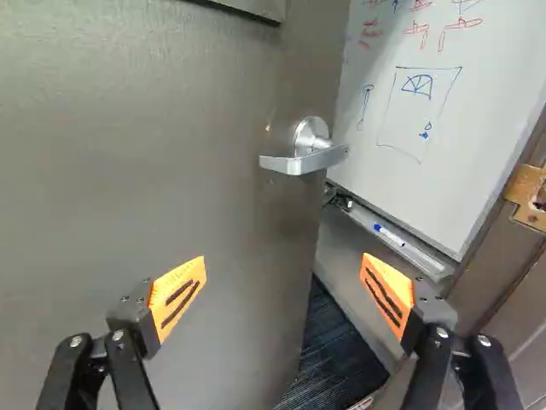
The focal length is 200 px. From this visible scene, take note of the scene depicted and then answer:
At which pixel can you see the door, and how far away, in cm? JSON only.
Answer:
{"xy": [171, 144], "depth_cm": 20.7}

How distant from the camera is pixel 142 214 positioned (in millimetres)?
213

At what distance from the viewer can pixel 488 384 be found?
8.0 cm

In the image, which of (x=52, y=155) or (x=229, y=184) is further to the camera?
(x=229, y=184)

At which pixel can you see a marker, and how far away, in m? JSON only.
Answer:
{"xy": [391, 234], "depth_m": 0.677}

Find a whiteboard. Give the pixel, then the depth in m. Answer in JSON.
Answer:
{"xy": [426, 111], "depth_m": 0.533}

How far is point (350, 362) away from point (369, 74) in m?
1.181

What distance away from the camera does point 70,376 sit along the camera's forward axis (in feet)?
0.267

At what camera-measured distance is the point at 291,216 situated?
396 mm

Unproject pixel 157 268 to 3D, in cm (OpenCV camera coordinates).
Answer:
(-15.0, 6.7, 24.7)

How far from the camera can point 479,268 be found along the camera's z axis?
0.790ft

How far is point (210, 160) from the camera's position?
242 millimetres

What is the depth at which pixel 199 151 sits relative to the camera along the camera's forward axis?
0.229 m

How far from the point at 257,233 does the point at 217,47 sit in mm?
250

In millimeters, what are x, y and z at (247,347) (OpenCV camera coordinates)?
(-77, 315, 480)

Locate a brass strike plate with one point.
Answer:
(531, 196)

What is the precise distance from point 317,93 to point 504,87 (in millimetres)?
401

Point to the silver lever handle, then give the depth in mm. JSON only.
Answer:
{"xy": [303, 160], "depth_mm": 260}

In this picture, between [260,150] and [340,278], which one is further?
[340,278]

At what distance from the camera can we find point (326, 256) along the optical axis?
48.77 inches

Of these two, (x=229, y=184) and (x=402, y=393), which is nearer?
(x=229, y=184)

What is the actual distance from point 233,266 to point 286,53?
0.316 m
